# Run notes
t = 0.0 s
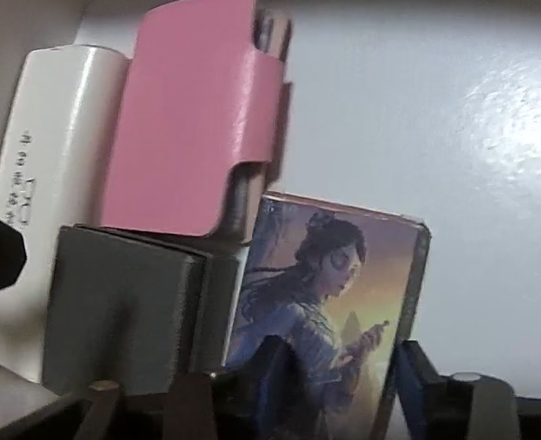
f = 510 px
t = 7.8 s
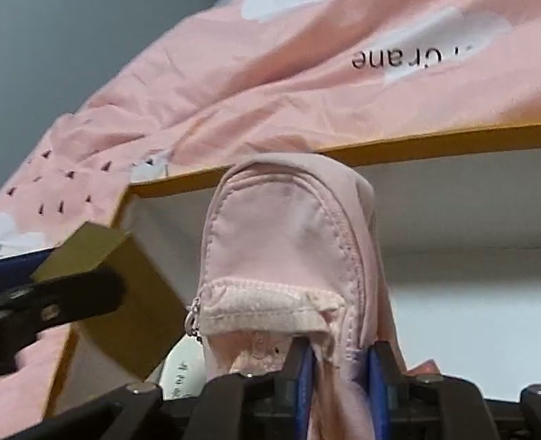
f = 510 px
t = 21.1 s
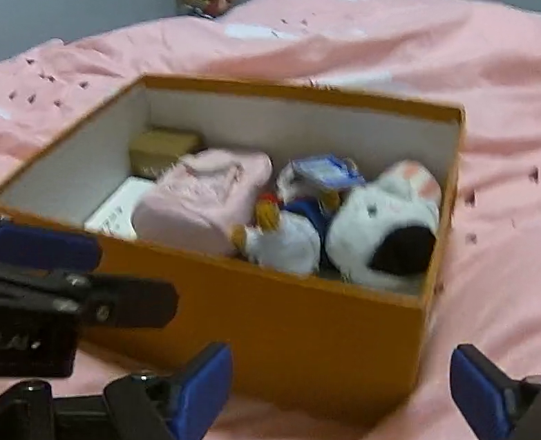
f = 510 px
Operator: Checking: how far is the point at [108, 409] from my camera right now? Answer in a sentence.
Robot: The estimated depth of the point at [108, 409] from the camera is 8.3 centimeters.
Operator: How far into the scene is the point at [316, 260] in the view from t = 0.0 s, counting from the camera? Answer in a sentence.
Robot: The range from the camera to the point at [316, 260] in the view from t = 0.0 s is 13.7 centimeters.
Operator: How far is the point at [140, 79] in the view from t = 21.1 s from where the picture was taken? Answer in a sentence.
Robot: Relative to the camera, the point at [140, 79] in the view from t = 21.1 s sits at a depth of 44.9 centimeters.
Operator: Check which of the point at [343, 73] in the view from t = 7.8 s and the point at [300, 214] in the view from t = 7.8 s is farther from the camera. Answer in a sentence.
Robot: Given the point at [343, 73] in the view from t = 7.8 s and the point at [300, 214] in the view from t = 7.8 s, the farther one from the lens is the point at [343, 73] in the view from t = 7.8 s.
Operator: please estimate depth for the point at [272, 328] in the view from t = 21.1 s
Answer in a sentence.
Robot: The distance between the lens and the point at [272, 328] in the view from t = 21.1 s is 24.8 centimeters.
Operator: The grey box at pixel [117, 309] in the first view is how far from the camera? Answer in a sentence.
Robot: As far as I can tell, the grey box at pixel [117, 309] in the first view is 17.8 centimeters from the camera.
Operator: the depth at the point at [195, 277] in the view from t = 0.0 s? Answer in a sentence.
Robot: The distance from the camera to the point at [195, 277] in the view from t = 0.0 s comes out to 16.7 centimeters.
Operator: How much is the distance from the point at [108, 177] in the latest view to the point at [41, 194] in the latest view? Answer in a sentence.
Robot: Measured in 3D, the distance from the point at [108, 177] in the latest view to the point at [41, 194] in the latest view is 8.3 centimeters.
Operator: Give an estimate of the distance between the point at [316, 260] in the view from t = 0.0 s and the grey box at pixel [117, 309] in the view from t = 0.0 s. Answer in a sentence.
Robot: The actual distance between the point at [316, 260] in the view from t = 0.0 s and the grey box at pixel [117, 309] in the view from t = 0.0 s is close to 8.4 centimeters.
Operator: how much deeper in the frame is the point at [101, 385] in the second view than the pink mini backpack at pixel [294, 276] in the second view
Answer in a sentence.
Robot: The difference in camera distance, the point at [101, 385] in the second view minus the pink mini backpack at pixel [294, 276] in the second view, is 15.7 centimeters.
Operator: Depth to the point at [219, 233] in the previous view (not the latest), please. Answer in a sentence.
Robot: Along the camera's viewing axis, the point at [219, 233] in the previous view (not the latest) is 14.1 centimeters out.
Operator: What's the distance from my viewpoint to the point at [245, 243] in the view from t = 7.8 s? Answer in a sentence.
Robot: The z-distance from the camera to the point at [245, 243] in the view from t = 7.8 s is 13.8 centimeters.
